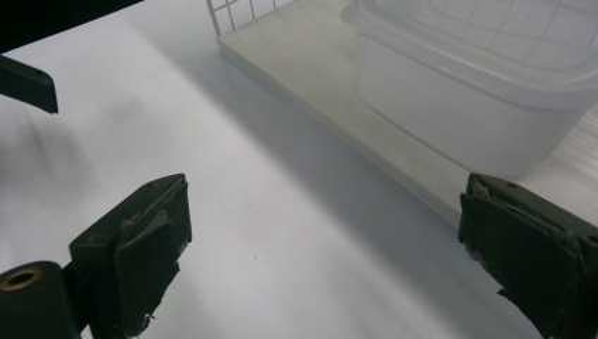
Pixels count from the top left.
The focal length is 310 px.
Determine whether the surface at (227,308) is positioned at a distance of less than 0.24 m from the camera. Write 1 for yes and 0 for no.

1

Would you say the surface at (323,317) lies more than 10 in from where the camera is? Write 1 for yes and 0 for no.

0

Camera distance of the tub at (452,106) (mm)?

I'd say 146 mm.

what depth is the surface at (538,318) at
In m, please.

It's roughly 0.068 m from the lens.

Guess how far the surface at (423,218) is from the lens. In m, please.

The depth is 0.172 m.

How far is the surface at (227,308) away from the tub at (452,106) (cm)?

Approximately 14.8 cm.

